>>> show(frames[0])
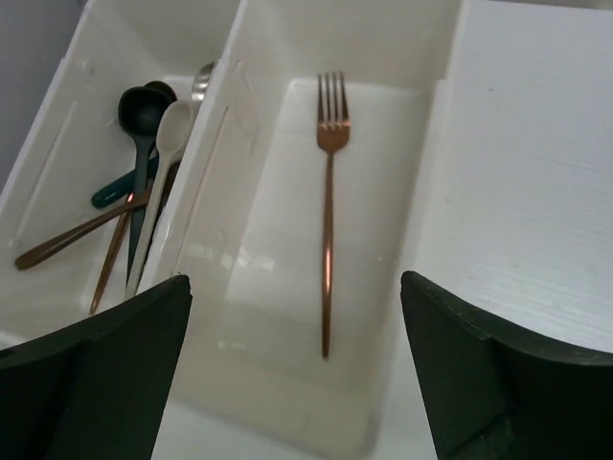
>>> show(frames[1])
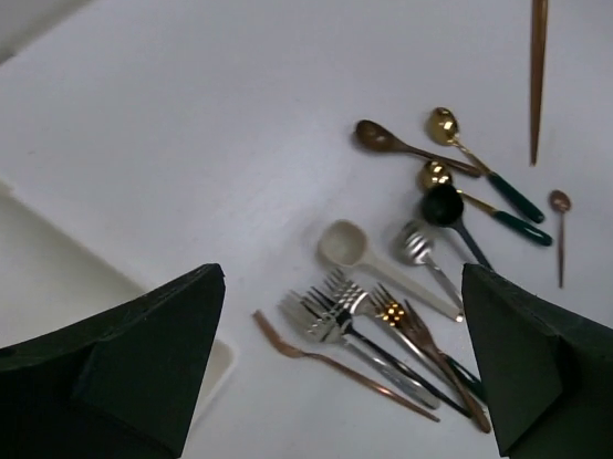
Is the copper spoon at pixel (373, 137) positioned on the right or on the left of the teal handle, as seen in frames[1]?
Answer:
left
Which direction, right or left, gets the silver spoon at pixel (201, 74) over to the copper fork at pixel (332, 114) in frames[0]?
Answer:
right
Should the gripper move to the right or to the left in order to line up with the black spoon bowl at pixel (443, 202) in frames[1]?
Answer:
right
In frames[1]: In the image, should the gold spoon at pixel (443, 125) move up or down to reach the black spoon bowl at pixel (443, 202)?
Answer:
down
